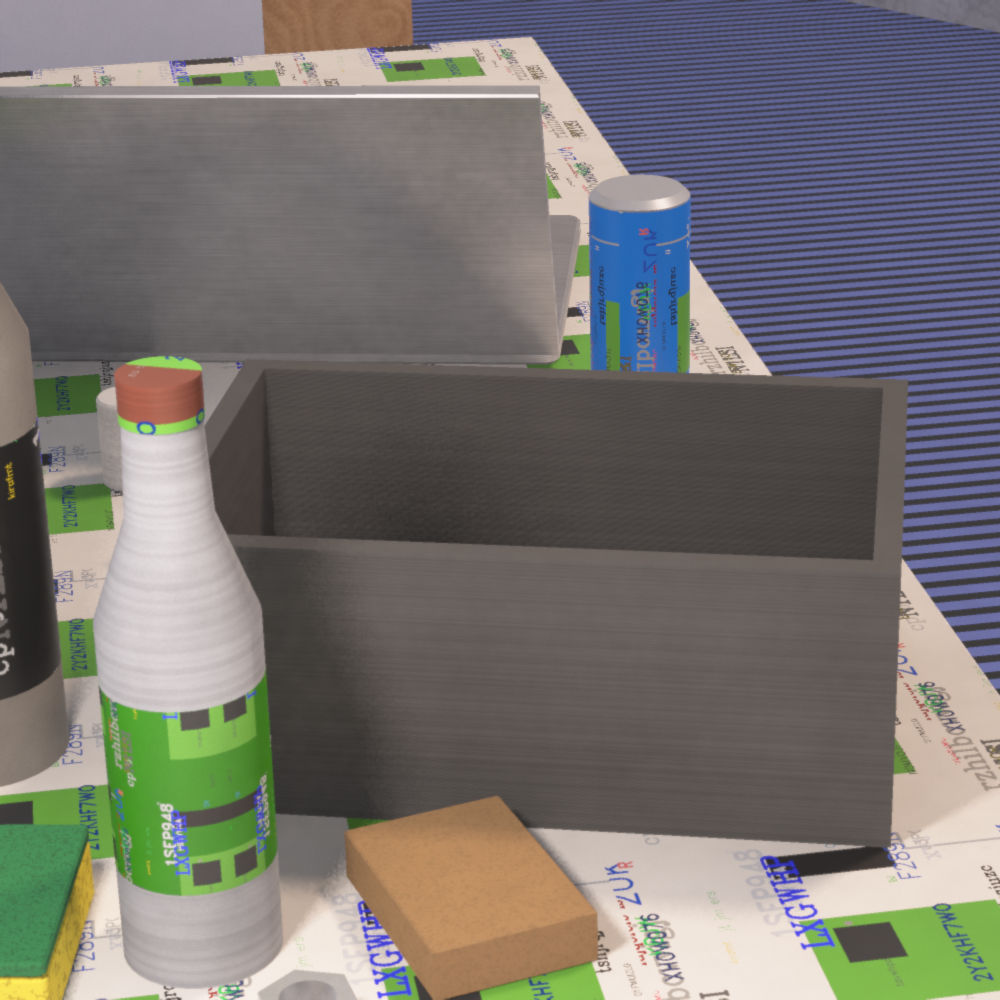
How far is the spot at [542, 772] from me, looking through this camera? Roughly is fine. Measured from the camera, the spot at [542, 772] is 110 cm away.
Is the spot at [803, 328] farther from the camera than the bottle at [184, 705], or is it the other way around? In this photo, of the spot at [803, 328] and the bottle at [184, 705], the more distant one is the spot at [803, 328].
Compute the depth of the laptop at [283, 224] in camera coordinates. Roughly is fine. From where the picture was taken, the laptop at [283, 224] is about 150 cm away.
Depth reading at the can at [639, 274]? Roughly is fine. From the viewpoint of this photo, the can at [639, 274] is 144 cm away.
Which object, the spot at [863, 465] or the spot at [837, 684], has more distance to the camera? Between the spot at [863, 465] and the spot at [837, 684], the object deeper in the scene is the spot at [863, 465].
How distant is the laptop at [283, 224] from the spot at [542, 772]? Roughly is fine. A string stretched from the spot at [542, 772] to the laptop at [283, 224] would measure 49 cm.
